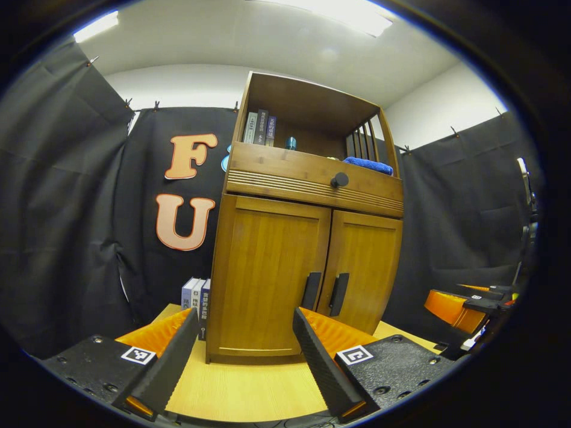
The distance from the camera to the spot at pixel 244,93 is 485 mm.
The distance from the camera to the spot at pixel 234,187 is 422 mm.
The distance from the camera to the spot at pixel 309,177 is 476 mm.
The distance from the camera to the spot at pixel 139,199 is 786 mm.
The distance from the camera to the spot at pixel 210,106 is 899 mm.
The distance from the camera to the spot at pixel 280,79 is 545 mm.
